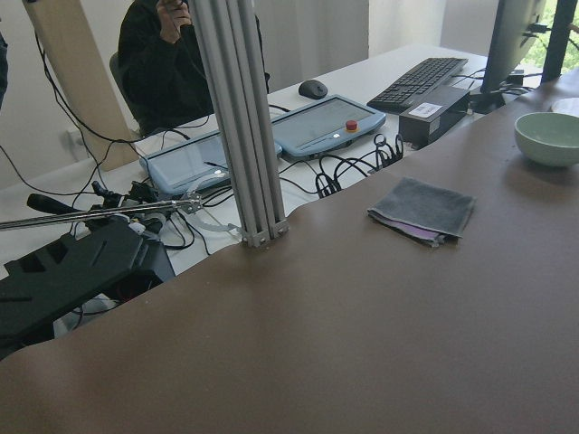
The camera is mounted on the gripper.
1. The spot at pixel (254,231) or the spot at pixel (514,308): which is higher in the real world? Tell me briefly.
It's the spot at pixel (254,231).
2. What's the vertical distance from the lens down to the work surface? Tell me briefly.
The camera is at 16.0 in.
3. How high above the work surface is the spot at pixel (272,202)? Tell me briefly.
Its height is 2.4 in.
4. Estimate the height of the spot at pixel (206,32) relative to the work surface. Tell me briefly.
It's 11.7 in up.
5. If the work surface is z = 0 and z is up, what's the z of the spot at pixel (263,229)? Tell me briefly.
It's 1.1 in up.
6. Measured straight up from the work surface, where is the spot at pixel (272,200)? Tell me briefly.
Its height is 2.6 in.
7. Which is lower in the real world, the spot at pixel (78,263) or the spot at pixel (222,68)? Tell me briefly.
It's the spot at pixel (78,263).
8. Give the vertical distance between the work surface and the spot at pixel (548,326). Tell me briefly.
It's 0.0 in up.
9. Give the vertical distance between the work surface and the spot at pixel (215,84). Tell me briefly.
It's 9.5 in up.
